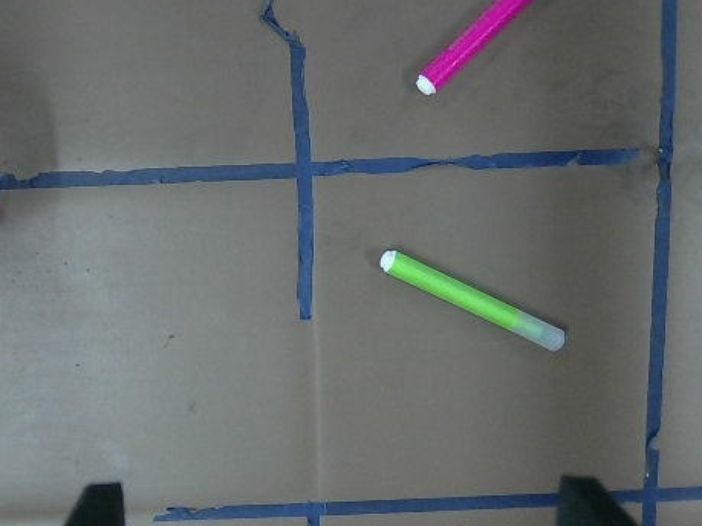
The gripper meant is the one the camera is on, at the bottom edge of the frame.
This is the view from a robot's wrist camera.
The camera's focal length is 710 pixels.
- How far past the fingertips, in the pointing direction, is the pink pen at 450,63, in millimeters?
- 298 mm
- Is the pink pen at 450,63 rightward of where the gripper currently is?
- Yes
